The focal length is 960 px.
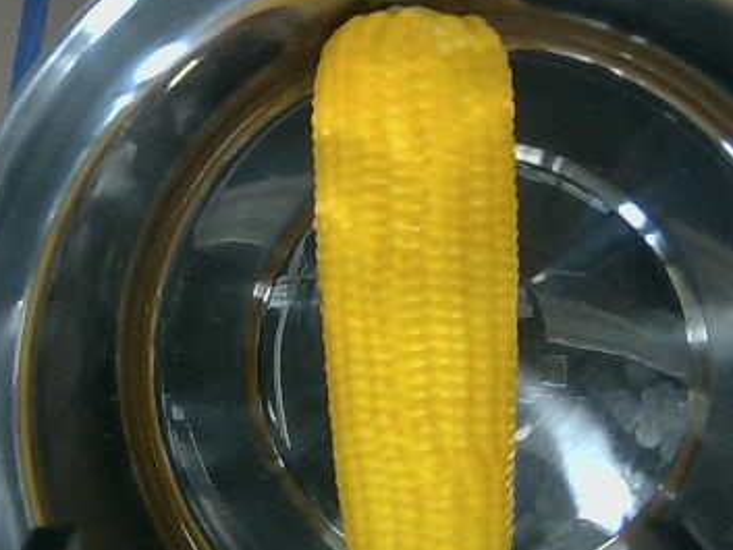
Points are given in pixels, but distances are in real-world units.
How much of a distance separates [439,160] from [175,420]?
0.377ft

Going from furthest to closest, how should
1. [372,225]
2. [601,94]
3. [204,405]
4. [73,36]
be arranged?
[204,405] → [601,94] → [372,225] → [73,36]

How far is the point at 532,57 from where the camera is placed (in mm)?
260

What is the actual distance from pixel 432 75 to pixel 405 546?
0.115 m

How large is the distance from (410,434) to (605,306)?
7.5cm

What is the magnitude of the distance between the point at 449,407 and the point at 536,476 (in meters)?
0.058

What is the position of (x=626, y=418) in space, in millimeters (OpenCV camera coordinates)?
(72, 40, 281)

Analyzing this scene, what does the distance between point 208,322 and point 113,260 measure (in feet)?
0.145

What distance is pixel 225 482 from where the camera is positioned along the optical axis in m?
0.289

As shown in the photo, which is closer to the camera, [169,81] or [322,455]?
[169,81]

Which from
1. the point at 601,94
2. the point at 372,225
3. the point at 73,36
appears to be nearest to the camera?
the point at 73,36

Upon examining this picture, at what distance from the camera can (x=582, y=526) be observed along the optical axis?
28.3cm

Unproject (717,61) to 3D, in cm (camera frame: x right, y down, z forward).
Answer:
(8.1, -5.0, 22.7)

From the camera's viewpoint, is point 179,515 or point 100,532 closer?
point 100,532

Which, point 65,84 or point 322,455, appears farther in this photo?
point 322,455

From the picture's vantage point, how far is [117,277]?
10.11 inches

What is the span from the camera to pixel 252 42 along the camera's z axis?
224 millimetres

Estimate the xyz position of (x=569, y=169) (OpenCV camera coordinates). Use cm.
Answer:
(5.7, -3.0, 27.7)

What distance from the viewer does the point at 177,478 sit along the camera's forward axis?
0.284 m

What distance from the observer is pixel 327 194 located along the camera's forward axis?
0.794 ft

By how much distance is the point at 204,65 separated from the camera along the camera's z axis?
22.2 cm

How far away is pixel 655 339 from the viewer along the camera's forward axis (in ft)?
0.916
